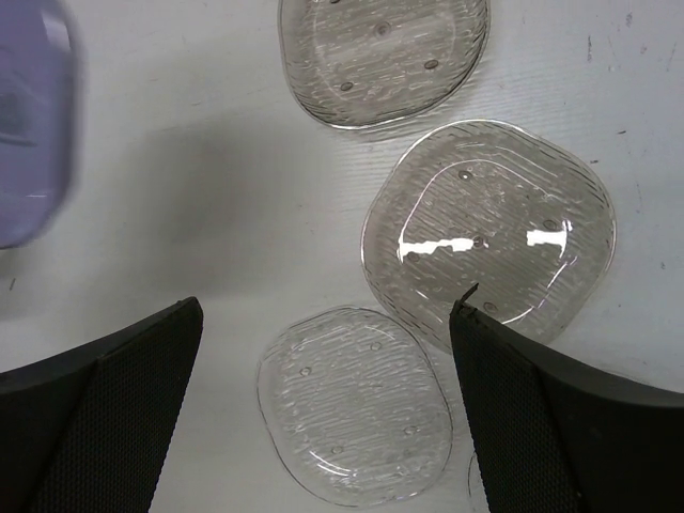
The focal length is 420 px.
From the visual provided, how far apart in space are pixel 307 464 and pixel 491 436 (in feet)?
0.87

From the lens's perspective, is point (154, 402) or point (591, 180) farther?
point (591, 180)

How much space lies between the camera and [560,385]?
0.251 feet

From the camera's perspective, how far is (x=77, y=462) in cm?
8.0

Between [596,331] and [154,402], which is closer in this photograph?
[154,402]

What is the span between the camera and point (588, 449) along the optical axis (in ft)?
0.22

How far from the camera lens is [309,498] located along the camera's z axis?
1.106 feet

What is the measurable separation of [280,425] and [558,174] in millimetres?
278

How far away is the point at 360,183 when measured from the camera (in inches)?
12.14

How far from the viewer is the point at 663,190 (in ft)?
0.80

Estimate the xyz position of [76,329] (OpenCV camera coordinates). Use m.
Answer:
(-0.270, 0.068, 0.421)

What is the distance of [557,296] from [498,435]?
0.19m

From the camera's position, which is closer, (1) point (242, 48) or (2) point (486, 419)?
(2) point (486, 419)

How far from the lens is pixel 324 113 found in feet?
1.03

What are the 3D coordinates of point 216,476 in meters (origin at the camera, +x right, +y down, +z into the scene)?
(-0.112, 0.190, 0.370)

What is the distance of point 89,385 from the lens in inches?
3.26

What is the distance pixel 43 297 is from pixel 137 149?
19.8cm

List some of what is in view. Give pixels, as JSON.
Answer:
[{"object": "clear plate", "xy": [358, 401]}]
